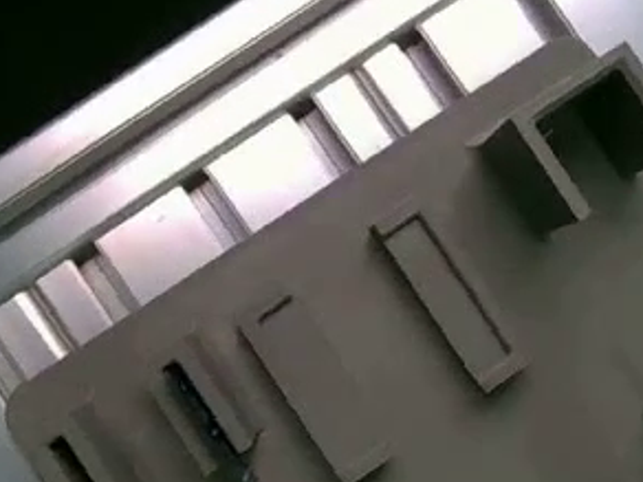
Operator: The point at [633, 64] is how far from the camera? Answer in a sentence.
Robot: The point at [633, 64] is at a depth of 0.229 metres.
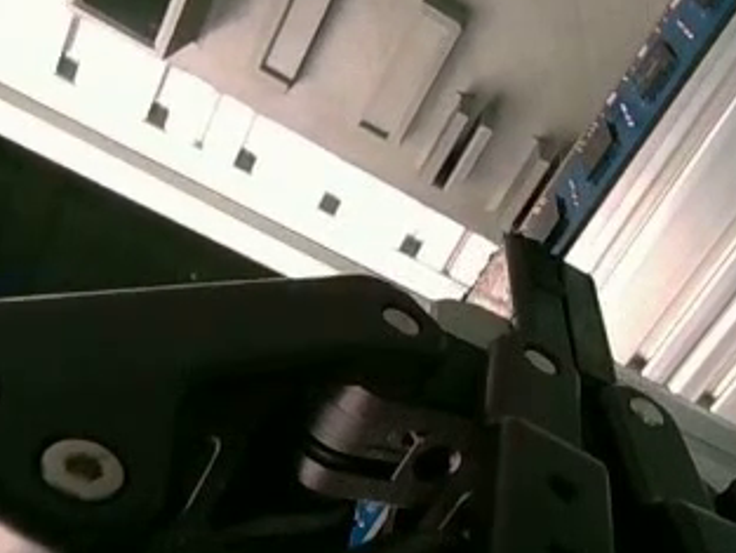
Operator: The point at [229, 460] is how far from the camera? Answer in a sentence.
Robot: The point at [229, 460] is at a depth of 0.105 metres.
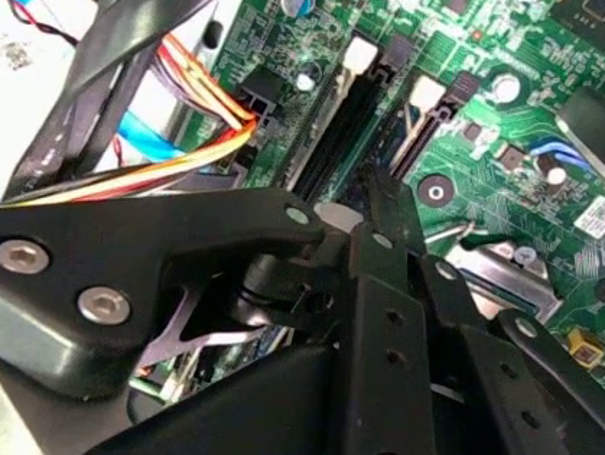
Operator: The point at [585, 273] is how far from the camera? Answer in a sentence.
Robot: The point at [585, 273] is at a depth of 0.194 metres.
